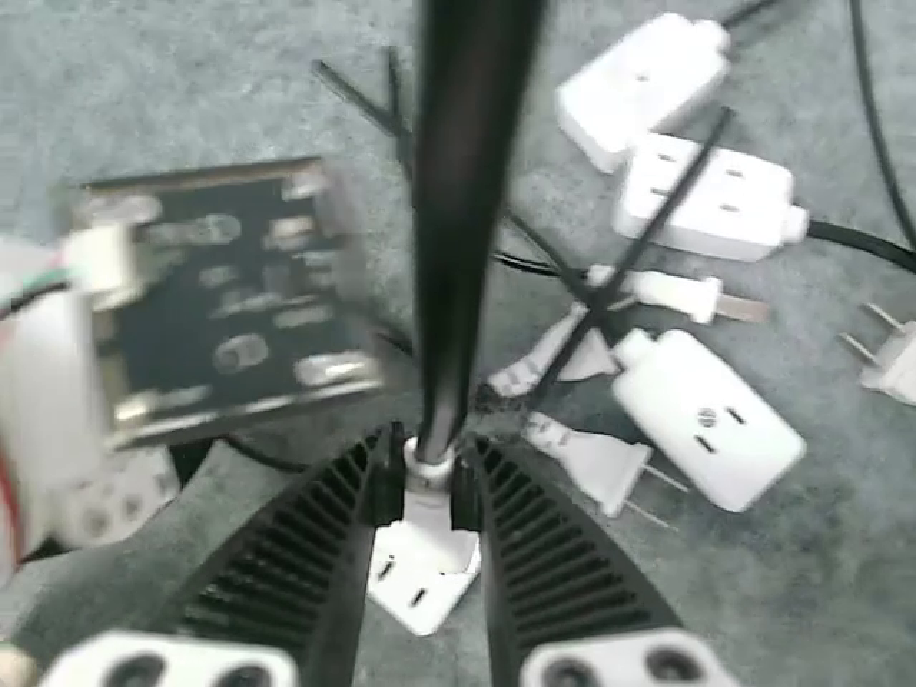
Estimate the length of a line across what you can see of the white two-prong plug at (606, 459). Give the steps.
Physical size ≈ 2.0 cm
Opposite edges: (594, 499), (613, 437)
Size in the image = sqrt((613 - 594)^2 + (499 - 437)^2) = 65 px
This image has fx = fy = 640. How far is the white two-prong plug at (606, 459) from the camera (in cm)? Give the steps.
Distance = focal length * physical size / size in the image = 640 * 2.0 / 65 = 19.7 cm
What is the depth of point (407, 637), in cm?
20.0
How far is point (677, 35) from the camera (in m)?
0.216
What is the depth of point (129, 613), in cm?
20.9
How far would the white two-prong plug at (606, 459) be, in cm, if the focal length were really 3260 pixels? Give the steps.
Distance = focal length * physical size / size in the image = 3260 * 2.0 / 65 = 100.3 cm
